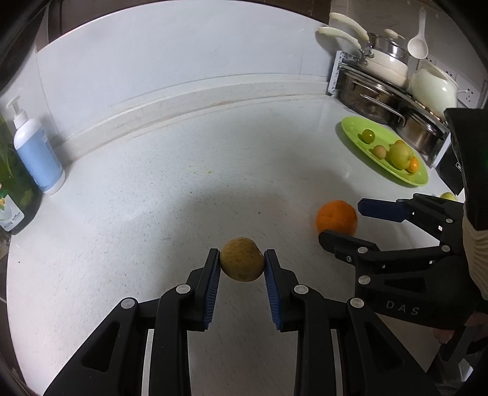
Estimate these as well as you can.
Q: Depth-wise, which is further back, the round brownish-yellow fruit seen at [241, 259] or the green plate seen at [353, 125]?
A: The green plate
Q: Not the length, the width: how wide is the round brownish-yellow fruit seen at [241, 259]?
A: Approximately 24 mm
